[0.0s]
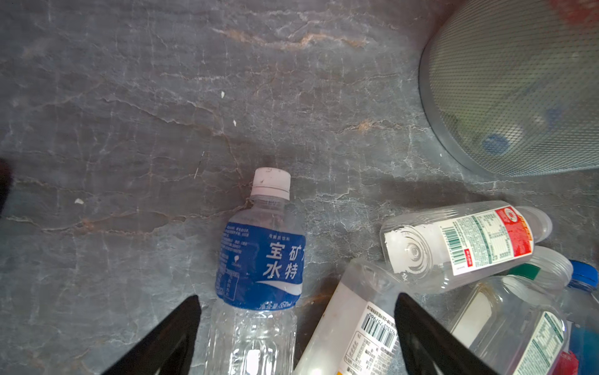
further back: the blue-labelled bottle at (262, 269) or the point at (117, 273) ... the point at (117, 273)
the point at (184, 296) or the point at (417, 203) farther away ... the point at (417, 203)
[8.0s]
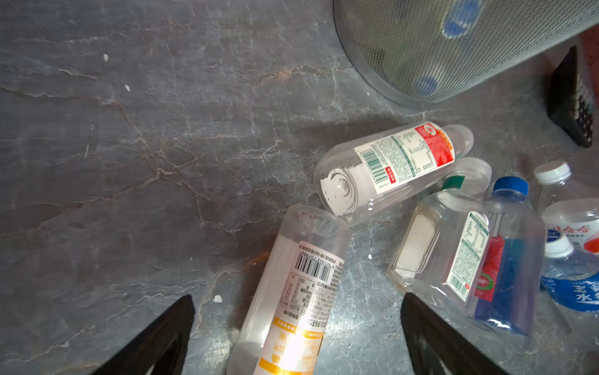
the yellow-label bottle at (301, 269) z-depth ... 14.4 cm
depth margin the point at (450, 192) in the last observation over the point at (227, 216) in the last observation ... 4.5 cm
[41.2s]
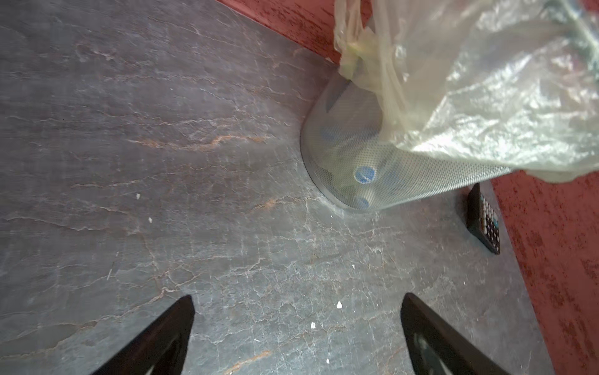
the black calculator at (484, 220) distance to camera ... 51.3 cm
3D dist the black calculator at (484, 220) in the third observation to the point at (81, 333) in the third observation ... 72.7 cm
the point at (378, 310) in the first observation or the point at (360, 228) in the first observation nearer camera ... the point at (378, 310) in the first observation
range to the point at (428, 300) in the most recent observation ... 38.1 cm
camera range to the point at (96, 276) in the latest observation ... 20.2 cm
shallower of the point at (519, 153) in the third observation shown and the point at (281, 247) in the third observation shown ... the point at (519, 153) in the third observation shown
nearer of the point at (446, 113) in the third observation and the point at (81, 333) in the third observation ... the point at (446, 113) in the third observation
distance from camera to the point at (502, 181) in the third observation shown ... 68.6 cm
